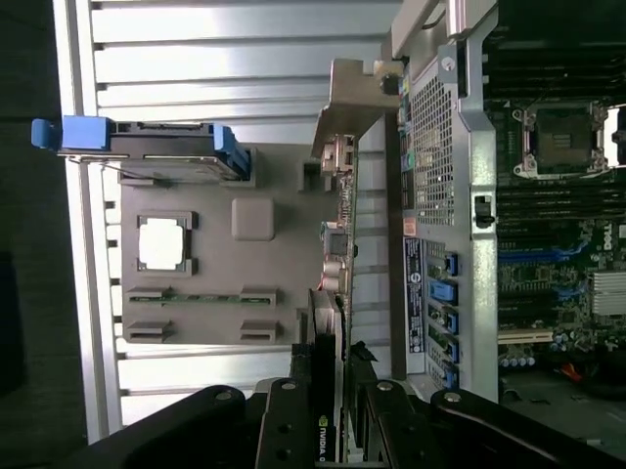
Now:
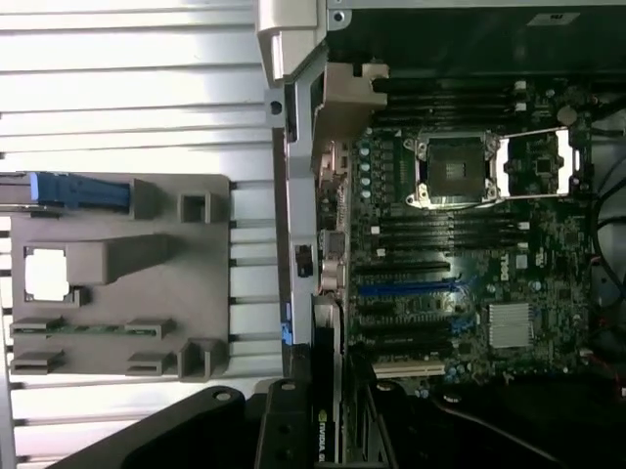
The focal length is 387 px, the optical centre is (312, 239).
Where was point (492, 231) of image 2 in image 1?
[596, 200]
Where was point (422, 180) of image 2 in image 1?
[530, 150]
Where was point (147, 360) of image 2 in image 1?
[259, 328]
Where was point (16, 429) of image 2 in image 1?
[122, 399]
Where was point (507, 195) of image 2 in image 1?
[614, 165]
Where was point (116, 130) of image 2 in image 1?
[225, 101]
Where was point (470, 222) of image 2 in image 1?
[576, 192]
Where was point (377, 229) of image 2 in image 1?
hidden
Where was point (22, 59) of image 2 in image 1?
[134, 31]
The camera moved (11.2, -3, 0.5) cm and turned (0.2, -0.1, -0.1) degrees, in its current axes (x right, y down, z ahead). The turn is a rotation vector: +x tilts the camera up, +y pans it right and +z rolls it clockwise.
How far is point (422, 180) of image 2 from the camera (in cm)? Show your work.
Same point in image 1: (530, 150)
Lens distortion: small
With the camera's turn undone = (530, 150) rotated by (-0.2, 0.1, 0.1) degrees = (531, 152)
Disparity in x = 531 − 422 = 109 px
Pixels from centre = 531 − 312 = 219 px
Depth = (focal length × move right − pixels from centre × move ahead) ÷ disparity = (387 × 11.2 − 219 × 0.5) ÷ 109 = (4334.4 − 109.5) ÷ 109 = 4224.9 ÷ 109 = 38.8 cm
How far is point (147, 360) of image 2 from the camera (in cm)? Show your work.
Same point in image 1: (259, 328)
Lens distortion: small
With the camera's turn undone = (259, 328) rotated by (-0.2, 0.1, 0.1) degrees = (259, 329)
Disparity in x = 259 − 147 = 112 px
Pixels from centre = 259 − 312 = -53 px
Depth = (focal length × move right − pixels from centre × move ahead) ÷ disparity = (387 × 11.2 − (-53) × 0.5) ÷ 112 = (4334.4 − (-26.5)) ÷ 112 = 4360.9 ÷ 112 = 38.9 cm
